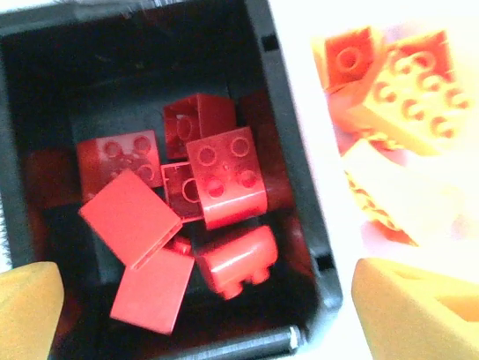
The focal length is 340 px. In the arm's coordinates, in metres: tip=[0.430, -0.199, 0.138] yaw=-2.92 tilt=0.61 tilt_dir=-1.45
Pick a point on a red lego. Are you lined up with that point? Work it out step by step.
Red lego: at (224, 159)
Where the gripper would land if lowered vertically: (193, 239)
Gap right in the image ≈ 0.014 m
Gap up in the image ≈ 0.040 m
Image right, in the arm's axes = (cos(yaw), sin(yaw)) = (cos(-2.92), sin(-2.92)) = (-0.976, -0.220)
Image up, in the arm's axes = (-sin(yaw), cos(yaw)) = (0.220, -0.976)
Move = gap right · image right + gap up · image up = 0.014 · (-0.976, -0.220) + 0.040 · (0.220, -0.976) = (-0.005, -0.042) m
Target = tip + move = (0.430, -0.199) + (-0.005, -0.042) = (0.425, -0.241) m
Length of the move = √((-0.005)² + (-0.042)²) = 0.042 m
Lined up (within 0.02 m)? 0.042 ≥ 0.02, so no
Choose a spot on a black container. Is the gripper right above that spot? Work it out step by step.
Black container: at (75, 72)
Where the gripper would land if lowered vertically: (193, 239)
Gap right in the image ≈ -0.063 m
Gap up in the image ≈ 0.090 m
Image right, in the arm's axes = (cos(yaw), sin(yaw)) = (cos(-2.92), sin(-2.92)) = (-0.976, -0.220)
Image up, in the arm's axes = (-sin(yaw), cos(yaw)) = (0.220, -0.976)
Move = gap right · image right + gap up · image up = -0.063 · (-0.976, -0.220) + 0.090 · (0.220, -0.976) = (0.081, -0.074) m
Target = tip + move = (0.430, -0.199) + (0.081, -0.074) = (0.511, -0.273) m
Length of the move = √(0.081² + (-0.074)²) = 0.110 m
Lined up (within 0.02 m)? 0.110 ≥ 0.02, so no
